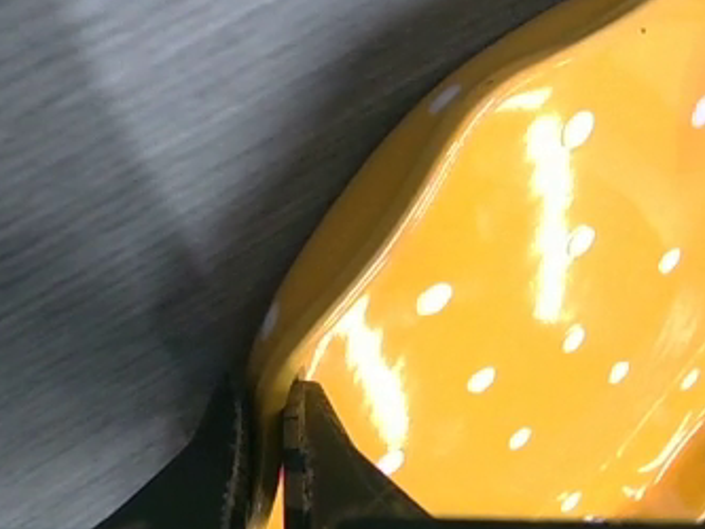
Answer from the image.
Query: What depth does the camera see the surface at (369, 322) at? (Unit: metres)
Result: approx. 0.153 metres
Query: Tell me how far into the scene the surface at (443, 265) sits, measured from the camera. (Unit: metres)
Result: approx. 0.157 metres
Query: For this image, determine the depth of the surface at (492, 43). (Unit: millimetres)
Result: approx. 148 millimetres
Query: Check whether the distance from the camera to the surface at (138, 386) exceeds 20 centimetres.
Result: no
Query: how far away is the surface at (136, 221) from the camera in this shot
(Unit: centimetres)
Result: approx. 12.5 centimetres
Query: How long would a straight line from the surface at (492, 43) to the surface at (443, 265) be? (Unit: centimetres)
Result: approx. 4.0 centimetres
